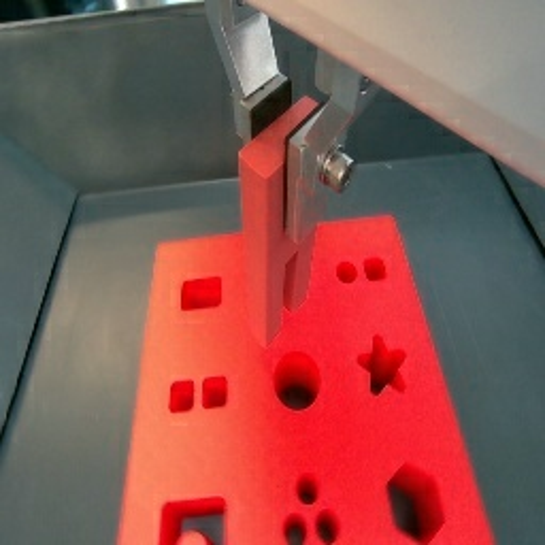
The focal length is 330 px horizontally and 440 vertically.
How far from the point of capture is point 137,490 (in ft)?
0.721

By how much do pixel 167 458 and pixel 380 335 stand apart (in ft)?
0.564

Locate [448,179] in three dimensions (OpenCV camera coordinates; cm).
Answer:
(22.3, -8.5, 40.5)

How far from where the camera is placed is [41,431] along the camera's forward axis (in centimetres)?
29.0

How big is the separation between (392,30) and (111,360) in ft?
1.057

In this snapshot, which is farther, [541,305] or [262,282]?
[541,305]

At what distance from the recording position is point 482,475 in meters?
0.257

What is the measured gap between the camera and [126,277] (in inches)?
14.27

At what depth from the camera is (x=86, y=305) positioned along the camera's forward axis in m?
0.348

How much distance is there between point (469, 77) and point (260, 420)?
0.685ft

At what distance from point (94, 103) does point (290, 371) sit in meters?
0.315

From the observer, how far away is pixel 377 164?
42.4 centimetres

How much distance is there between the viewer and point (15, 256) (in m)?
0.346

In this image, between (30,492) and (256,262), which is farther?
(30,492)

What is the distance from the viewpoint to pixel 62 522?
25.7cm

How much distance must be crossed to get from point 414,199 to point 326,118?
326 mm

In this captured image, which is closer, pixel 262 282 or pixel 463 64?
pixel 463 64

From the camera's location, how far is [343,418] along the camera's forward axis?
234 mm

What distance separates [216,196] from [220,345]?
0.189m

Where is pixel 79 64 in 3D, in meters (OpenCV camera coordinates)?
(-0.201, -0.168, 0.355)

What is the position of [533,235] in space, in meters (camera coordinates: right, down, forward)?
(0.292, -0.030, 0.360)

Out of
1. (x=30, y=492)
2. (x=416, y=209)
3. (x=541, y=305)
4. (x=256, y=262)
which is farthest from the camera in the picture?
(x=416, y=209)

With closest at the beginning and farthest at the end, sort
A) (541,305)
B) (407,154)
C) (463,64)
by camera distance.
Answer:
(463,64), (541,305), (407,154)
